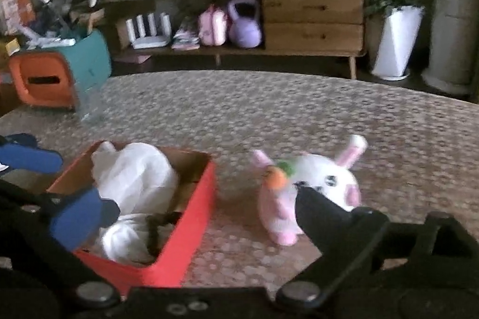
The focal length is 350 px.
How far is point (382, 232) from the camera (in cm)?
7.8
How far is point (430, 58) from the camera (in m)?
1.53
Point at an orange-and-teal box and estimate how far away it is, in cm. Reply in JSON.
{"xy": [57, 76], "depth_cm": 65.5}
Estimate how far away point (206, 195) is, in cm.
38.9
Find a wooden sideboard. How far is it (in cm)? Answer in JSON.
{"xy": [310, 25], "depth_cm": 159.1}
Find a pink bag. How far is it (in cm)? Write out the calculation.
Position in the image: (212, 25)
Edge pixels: (212, 5), (212, 46)
Apparent size = 46 - 5 = 41 px
Actual size ≈ 21.4 cm
Distance from the camera = focal length * actual size / apparent size = 350 * 21.4 / 41 = 182.7 cm
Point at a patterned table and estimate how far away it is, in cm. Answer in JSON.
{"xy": [301, 109], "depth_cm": 59.8}
